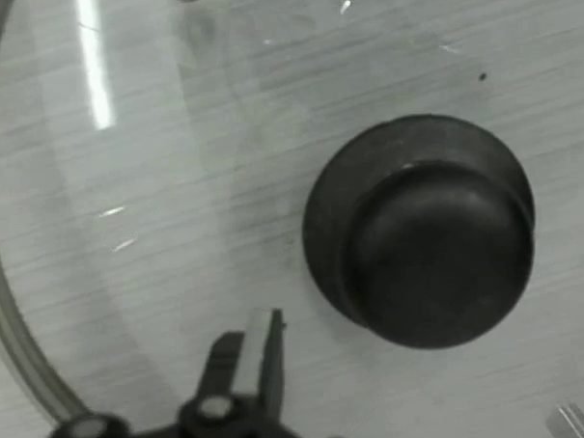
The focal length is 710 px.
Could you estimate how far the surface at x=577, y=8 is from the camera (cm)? 19.9
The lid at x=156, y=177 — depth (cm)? 21.1
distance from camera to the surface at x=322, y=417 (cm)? 23.8
